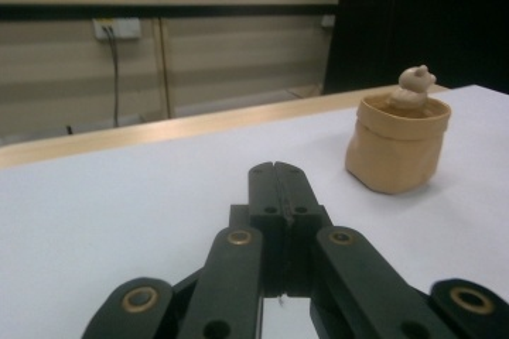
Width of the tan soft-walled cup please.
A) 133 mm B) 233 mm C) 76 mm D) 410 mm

C

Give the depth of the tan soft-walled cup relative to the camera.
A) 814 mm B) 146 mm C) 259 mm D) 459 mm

C

